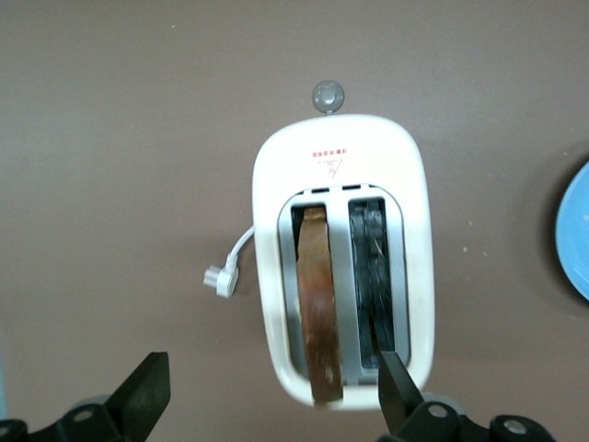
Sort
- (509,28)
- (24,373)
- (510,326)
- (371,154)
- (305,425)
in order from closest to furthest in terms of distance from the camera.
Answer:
(371,154) → (509,28) → (510,326) → (305,425) → (24,373)

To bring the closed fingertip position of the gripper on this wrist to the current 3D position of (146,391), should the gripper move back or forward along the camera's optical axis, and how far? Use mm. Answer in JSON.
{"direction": "back", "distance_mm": 35}

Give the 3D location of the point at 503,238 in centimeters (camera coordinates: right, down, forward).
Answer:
(22.9, 1.6, 39.3)

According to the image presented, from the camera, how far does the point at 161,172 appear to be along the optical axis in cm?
43.5

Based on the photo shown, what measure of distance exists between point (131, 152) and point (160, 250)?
12.7 cm

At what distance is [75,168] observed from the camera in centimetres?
45.0

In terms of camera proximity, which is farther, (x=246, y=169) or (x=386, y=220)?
(x=246, y=169)

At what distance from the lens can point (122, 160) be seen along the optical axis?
1.442ft

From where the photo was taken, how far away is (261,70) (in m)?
0.40

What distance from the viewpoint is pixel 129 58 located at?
1.385 ft

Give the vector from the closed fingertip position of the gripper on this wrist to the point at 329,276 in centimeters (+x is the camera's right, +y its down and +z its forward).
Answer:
(2.8, -3.3, 3.5)

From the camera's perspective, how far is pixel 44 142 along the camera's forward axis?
1.478 ft

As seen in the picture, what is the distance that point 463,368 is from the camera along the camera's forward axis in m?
0.42

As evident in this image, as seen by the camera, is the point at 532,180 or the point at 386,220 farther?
the point at 532,180

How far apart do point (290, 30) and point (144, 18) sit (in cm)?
17.5

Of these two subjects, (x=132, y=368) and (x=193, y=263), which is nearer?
(x=193, y=263)

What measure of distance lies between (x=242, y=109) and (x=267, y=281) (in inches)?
9.08

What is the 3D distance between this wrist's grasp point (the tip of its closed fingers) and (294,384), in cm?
12.5

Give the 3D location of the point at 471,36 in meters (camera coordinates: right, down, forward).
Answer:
(0.183, -0.198, 0.371)

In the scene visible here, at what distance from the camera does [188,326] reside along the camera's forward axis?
45.6 centimetres

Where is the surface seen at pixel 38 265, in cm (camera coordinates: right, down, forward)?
(-34.8, 5.5, 47.4)

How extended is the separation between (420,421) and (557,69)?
41.3cm

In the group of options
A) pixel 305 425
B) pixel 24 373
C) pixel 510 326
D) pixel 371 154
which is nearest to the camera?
pixel 371 154

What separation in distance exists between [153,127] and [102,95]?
2.98 inches

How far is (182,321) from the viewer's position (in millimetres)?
456

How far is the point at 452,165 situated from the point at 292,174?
22.5cm

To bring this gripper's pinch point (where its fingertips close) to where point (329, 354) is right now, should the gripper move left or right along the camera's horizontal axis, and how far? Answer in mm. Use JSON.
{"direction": "right", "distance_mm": 28}
